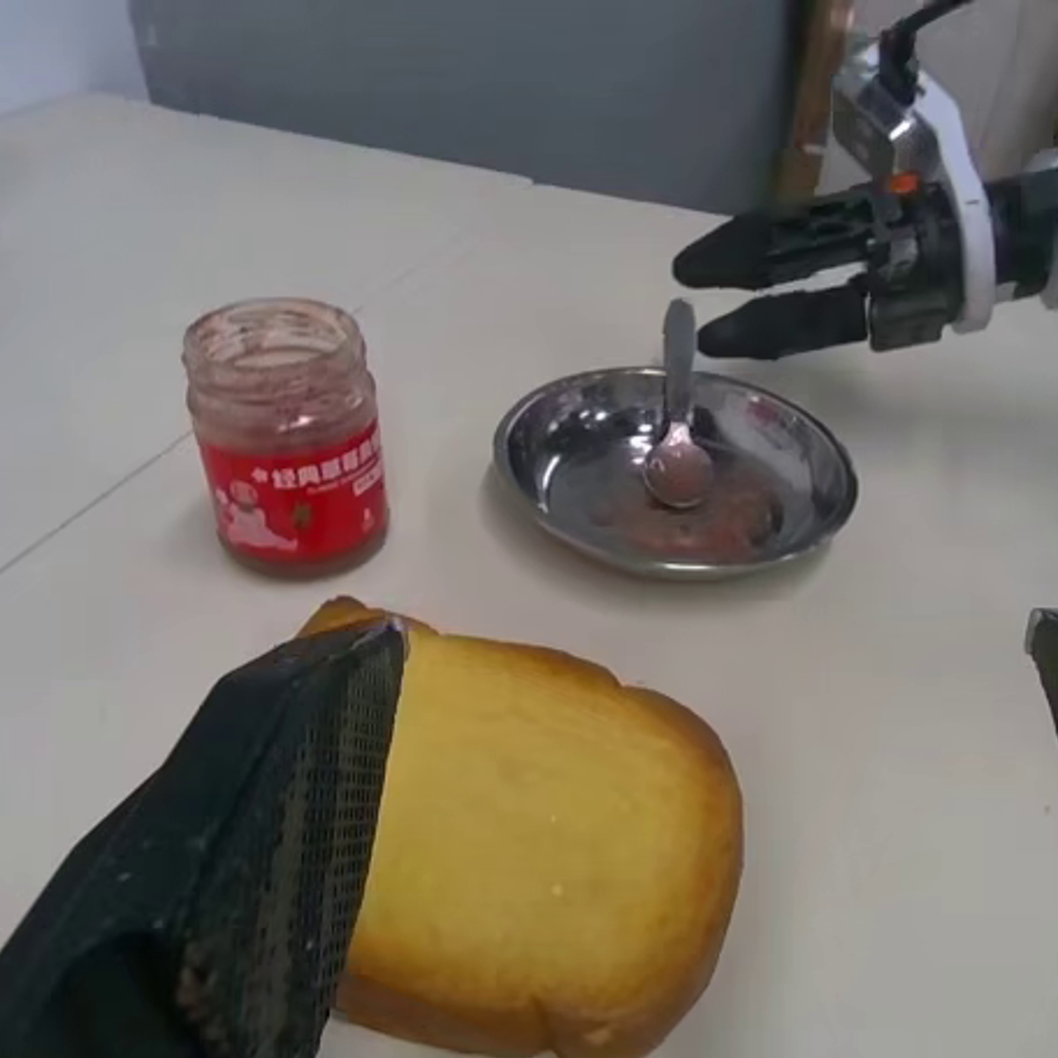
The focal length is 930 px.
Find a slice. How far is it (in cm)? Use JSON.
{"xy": [530, 857], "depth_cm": 21.7}
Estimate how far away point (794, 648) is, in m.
0.314
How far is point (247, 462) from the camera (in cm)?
28.4
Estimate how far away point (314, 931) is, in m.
0.073
